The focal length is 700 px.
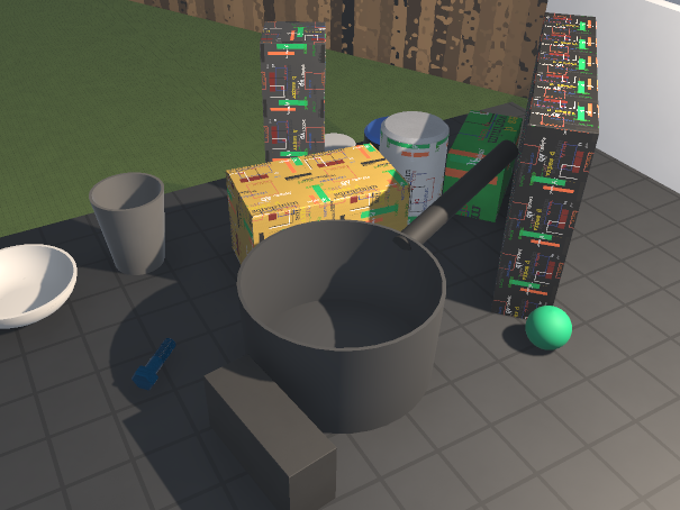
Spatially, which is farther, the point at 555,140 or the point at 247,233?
the point at 247,233

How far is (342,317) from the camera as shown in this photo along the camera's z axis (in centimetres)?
66.8

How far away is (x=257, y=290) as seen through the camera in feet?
2.043

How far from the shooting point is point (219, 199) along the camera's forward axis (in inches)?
33.04

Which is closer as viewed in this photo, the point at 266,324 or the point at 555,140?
the point at 555,140

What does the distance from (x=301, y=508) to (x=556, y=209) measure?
1.055 ft

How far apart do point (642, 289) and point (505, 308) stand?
0.504ft

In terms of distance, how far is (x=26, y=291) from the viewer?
688mm

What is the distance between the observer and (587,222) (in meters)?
0.813

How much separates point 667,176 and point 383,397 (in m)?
0.591

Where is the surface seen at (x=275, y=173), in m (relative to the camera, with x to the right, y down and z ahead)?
(-0.064, -0.081, 0.697)

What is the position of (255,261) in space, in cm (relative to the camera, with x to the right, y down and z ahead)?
(-7.3, 0.5, 60.4)

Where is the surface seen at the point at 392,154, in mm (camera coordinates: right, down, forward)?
(56, -108, 753)

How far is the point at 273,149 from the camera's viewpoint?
786mm

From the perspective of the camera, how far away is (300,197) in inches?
26.09

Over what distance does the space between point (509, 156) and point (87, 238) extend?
0.461 m

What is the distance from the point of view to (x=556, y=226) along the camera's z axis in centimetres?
61.0

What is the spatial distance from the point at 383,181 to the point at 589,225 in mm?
272

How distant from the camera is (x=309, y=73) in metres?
0.733

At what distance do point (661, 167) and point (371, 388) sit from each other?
0.605 m
